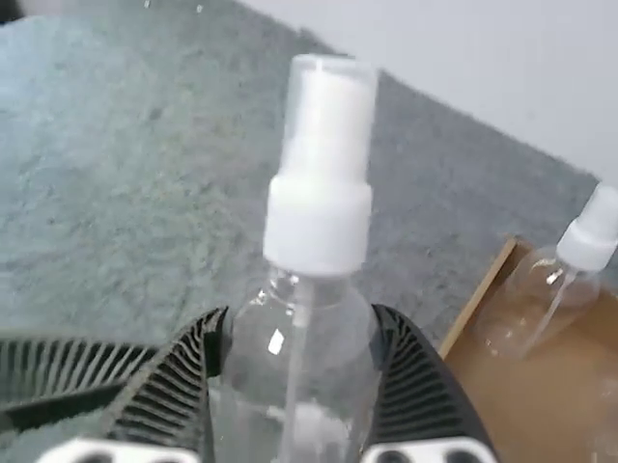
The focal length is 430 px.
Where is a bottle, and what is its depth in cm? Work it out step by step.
Pixel: (552, 286)
Edges: (534, 251), (589, 307)
Size in pixels = √((589 - 534)² + (307 - 251)²) = 78 px
Real size ≈ 5.7 cm
Distance = focal length · real size / size in pixels = 430 · 5.7 / 78 = 31.4 cm
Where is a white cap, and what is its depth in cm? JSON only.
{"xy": [319, 214], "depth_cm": 9.6}
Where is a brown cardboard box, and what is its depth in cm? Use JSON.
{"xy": [539, 404], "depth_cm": 34.8}
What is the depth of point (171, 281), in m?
0.359
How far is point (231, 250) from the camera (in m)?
0.380
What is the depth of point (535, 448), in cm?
32.7
